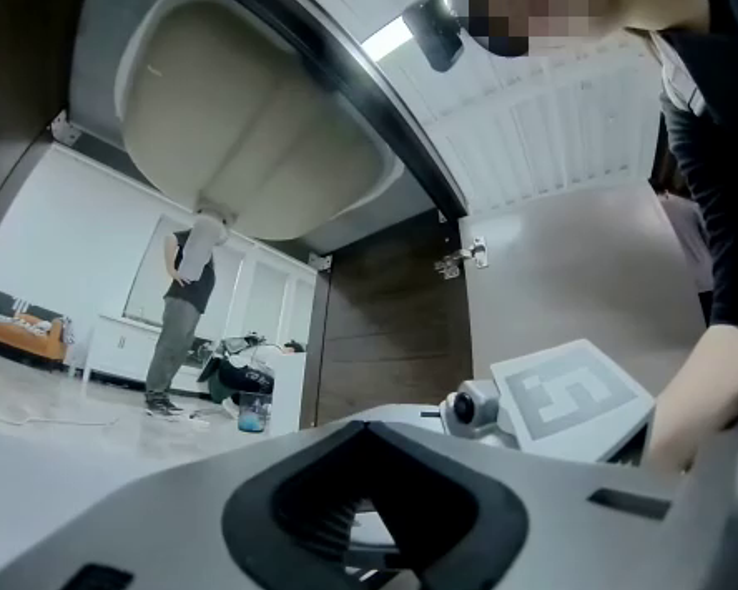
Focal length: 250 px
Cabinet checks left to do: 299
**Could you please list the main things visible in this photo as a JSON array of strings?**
["underside of a basin", "drain pipe", "open cabinet door", "hinges", "people", "white panel with a square black-and-white style marker", "ceiling light", "gripper"]

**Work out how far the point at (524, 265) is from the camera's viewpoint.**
Roughly 37.6 cm.

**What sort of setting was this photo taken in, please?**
Inside an open cabinet, looking out into a room

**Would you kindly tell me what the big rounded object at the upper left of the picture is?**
It is the underside of a sink basin.

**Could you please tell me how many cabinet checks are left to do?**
There are 299 cabinet checks left to do.

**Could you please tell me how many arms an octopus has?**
An octopus has eight arms.

